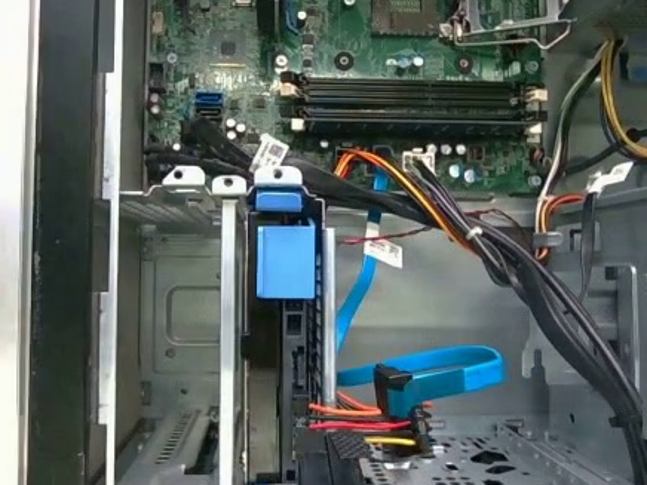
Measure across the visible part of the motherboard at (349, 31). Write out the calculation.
Actual span: about 22.1 cm
Edge pixels: (150, 31), (511, 31)
Span in pixels = 511 - 150 = 361 px
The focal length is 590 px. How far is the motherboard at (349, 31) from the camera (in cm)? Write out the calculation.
Depth = focal length * actual span / span in pixels = 590 * 22.1 / 361 = 36.1 cm
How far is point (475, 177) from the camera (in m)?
0.356
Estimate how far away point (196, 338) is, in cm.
36.4
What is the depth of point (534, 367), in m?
0.321
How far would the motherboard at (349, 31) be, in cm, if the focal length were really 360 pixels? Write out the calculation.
Depth = focal length * actual span / span in pixels = 360 * 22.1 / 361 = 22.0 cm
